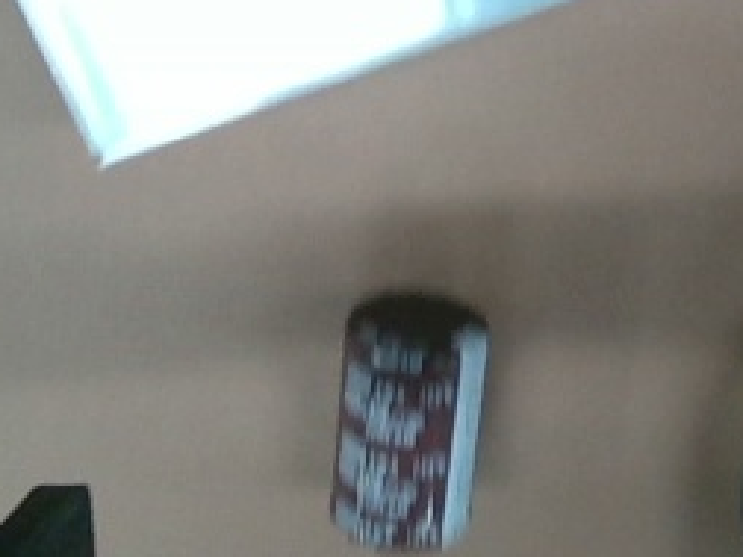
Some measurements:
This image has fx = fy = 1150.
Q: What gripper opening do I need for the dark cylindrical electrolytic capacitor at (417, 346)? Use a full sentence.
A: The dark cylindrical electrolytic capacitor at (417, 346) measures 2.7 cm across.
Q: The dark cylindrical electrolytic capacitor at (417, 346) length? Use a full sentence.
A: Judging from the image, the dark cylindrical electrolytic capacitor at (417, 346) is about 5.2 cm long.
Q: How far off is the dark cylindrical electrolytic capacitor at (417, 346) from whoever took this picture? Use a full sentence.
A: The estimated depth of the dark cylindrical electrolytic capacitor at (417, 346) from the camera is 22.6 cm.
